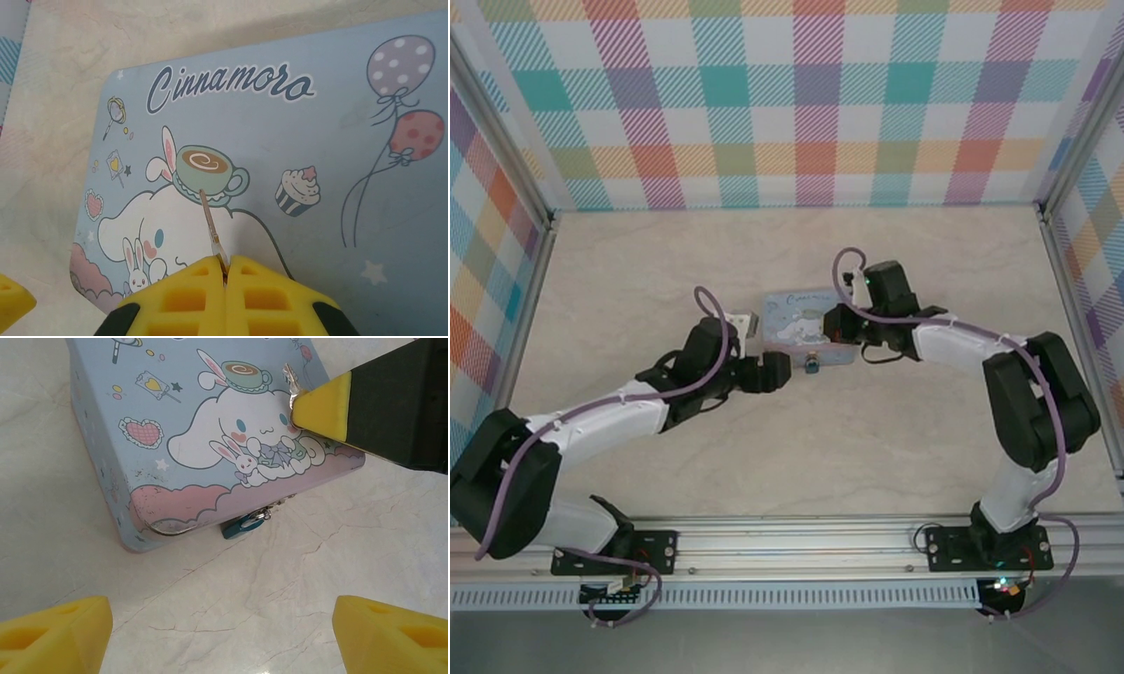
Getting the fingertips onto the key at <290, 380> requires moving 4.7 cm right, 6.8 cm up and 13.3 cm forward.
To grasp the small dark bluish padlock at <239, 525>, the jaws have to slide right.
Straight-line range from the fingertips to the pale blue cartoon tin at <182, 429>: 8.7 cm.
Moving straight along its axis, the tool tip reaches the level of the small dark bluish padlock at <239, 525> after 10.5 cm.
